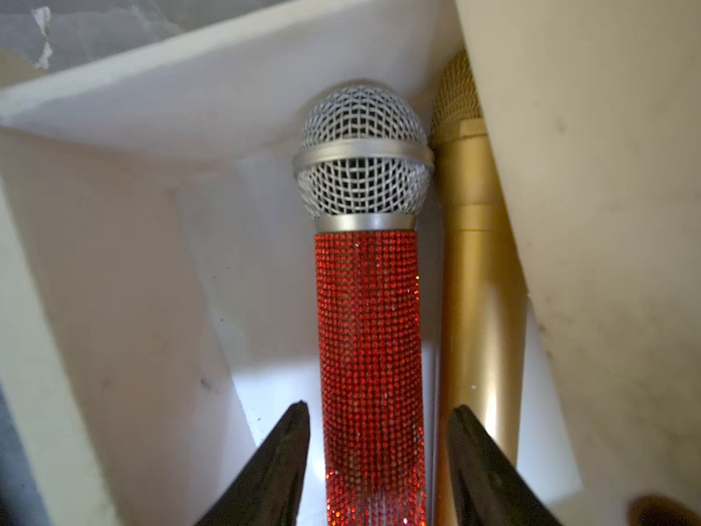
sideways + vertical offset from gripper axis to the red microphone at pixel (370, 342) 0.1 centimetres left; 2.4 centimetres up.
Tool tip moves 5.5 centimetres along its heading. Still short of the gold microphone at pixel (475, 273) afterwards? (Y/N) N.
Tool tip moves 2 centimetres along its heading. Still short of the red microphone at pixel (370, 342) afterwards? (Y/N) N.
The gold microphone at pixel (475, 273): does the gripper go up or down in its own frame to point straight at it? Up.
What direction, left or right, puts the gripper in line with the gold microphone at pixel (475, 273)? right
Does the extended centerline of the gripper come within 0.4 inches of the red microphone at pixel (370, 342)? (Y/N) N.
